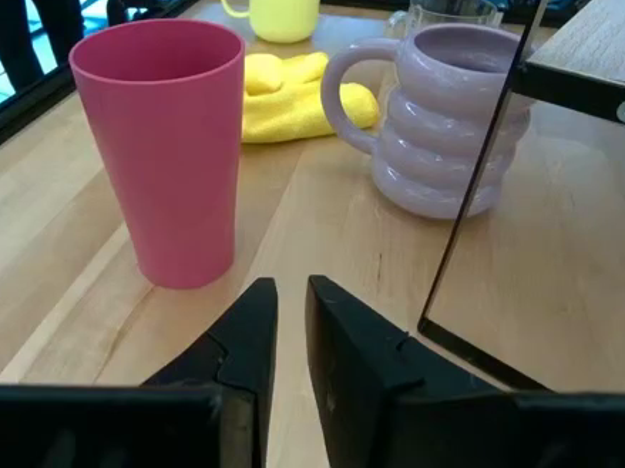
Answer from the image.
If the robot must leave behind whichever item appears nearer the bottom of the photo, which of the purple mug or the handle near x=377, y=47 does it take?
The handle

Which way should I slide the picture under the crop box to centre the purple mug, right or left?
Left

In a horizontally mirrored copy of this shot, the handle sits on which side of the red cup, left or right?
Left

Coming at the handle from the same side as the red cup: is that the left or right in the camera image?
Left

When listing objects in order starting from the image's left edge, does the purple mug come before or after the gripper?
After

